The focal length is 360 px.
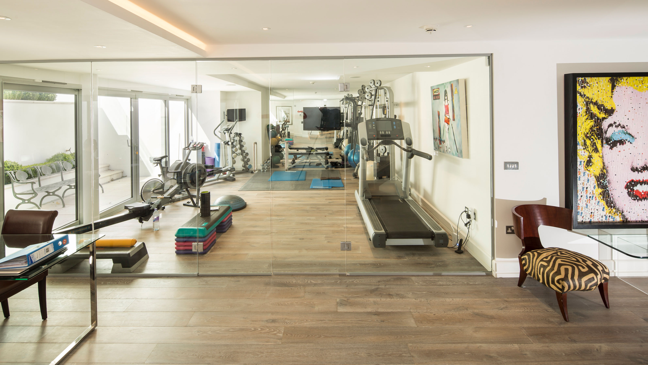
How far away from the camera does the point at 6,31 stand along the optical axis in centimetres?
264

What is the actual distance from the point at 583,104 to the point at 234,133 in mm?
3471

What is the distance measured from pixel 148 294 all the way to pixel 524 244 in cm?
350

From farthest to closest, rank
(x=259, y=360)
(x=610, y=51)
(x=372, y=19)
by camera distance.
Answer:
(x=610, y=51) → (x=372, y=19) → (x=259, y=360)

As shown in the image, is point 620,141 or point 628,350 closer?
point 628,350

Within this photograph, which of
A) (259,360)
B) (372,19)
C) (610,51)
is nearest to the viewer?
(259,360)

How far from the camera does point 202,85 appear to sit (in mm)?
3764

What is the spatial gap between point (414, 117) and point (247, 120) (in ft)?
5.69

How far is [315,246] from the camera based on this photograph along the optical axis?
12.6 feet

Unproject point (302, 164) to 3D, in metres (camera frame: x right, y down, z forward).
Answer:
(-0.22, -0.19, 3.85)

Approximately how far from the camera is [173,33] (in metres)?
2.99

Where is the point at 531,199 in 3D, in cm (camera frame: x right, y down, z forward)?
(206, 17, 360)

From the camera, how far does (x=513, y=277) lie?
3635 mm

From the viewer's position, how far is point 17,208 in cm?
373

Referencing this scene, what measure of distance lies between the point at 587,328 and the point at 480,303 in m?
0.75

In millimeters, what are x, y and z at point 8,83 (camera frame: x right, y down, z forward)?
(-3199, -1007, 3676)

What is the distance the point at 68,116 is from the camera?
3781 mm

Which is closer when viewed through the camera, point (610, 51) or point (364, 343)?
point (364, 343)

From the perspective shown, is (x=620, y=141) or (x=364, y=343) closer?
(x=364, y=343)

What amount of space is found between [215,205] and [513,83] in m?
3.25

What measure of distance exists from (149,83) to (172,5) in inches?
59.2

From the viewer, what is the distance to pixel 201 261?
385cm

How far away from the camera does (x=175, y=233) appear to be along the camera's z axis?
3.86 metres
